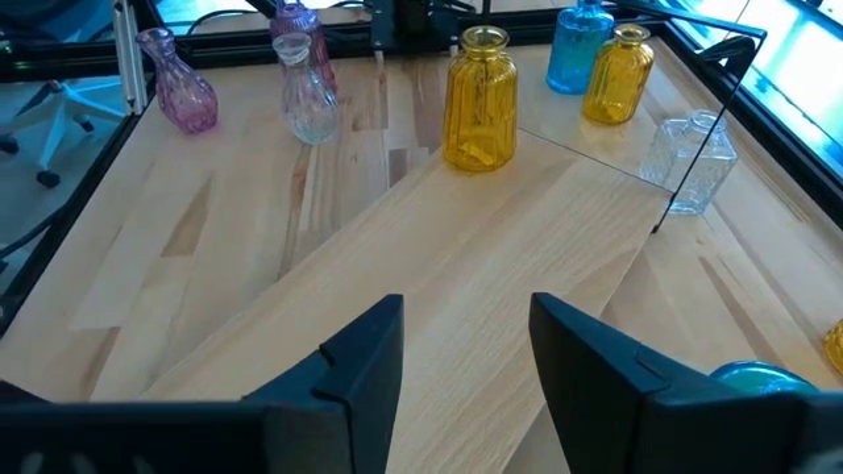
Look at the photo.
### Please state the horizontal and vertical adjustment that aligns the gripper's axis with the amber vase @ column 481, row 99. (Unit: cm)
Right by 2.9 centimetres / up by 3.9 centimetres.

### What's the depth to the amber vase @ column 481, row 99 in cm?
Roughly 33.6 centimetres.

